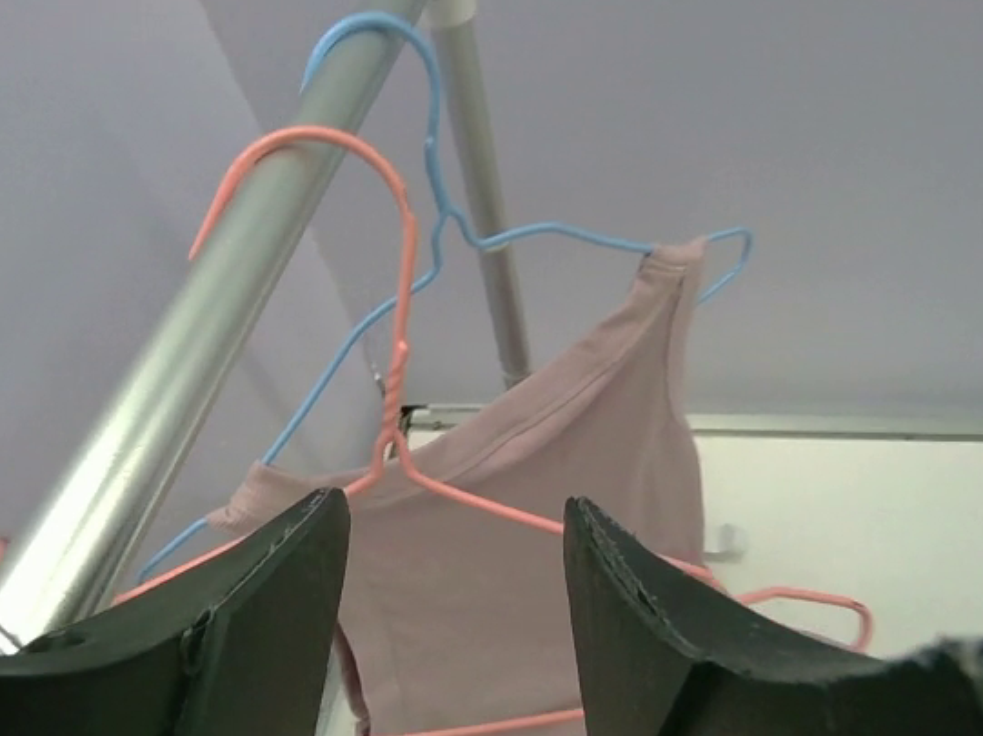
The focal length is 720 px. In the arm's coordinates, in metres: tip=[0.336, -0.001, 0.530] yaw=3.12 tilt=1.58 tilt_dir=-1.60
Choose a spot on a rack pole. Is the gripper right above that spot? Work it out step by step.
Rack pole: pixel (57, 575)
Spot straight below the gripper: below the picture
Gap right in the picture ≈ -0.060 m
Gap up in the picture ≈ -0.026 m (measured parallel to the ground, though from here the point appears above the landing spot)
Picture right, in the arm's axes = (cos(yaw), sin(yaw)) = (cos(3.12), sin(3.12)) = (-1.000, 0.022)
Picture up, in the arm's axes = (-sin(yaw), cos(yaw)) = (-0.022, -1.000)
Move = gap right × picture right + gap up × picture up = -0.060 × (-1.000, 0.022) + (-0.026) × (-0.022, -1.000) = (0.061, 0.025) m
Goal = tip + move = (0.336, -0.001) + (0.061, 0.025) = (0.397, 0.024) m
Distance to move = √(0.061² + 0.025²) = 0.066 m
Lined up (within 0.02 m)? 0.066 ≥ 0.02, so no
